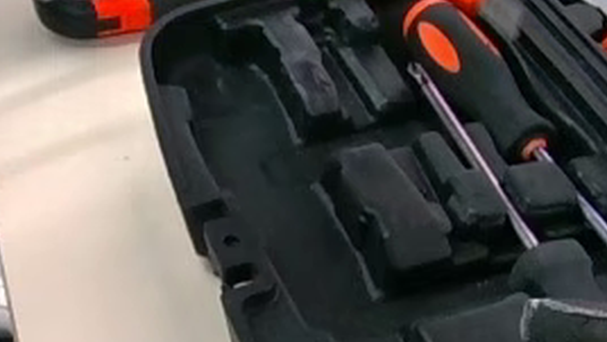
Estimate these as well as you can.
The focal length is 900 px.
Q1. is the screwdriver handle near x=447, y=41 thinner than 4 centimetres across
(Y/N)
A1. Y

